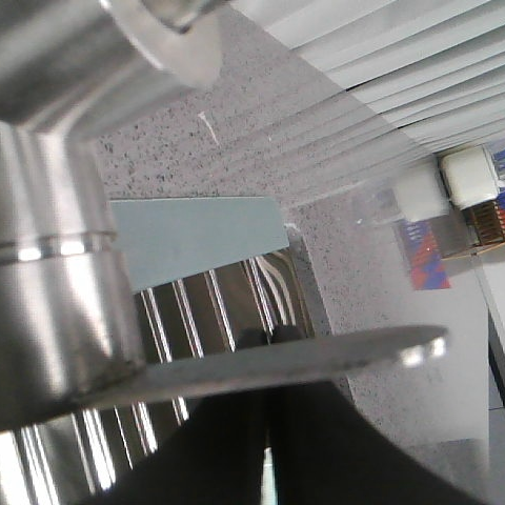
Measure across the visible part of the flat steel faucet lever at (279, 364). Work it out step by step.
Physical size ≈ 5.9 cm
Opposite edges: (104, 389), (447, 341)
Size in pixels = sqrt((447 - 104)^2 + (389 - 341)^2) = 346 px
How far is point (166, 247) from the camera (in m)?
0.231
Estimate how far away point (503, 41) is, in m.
0.630
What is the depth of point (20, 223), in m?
0.099
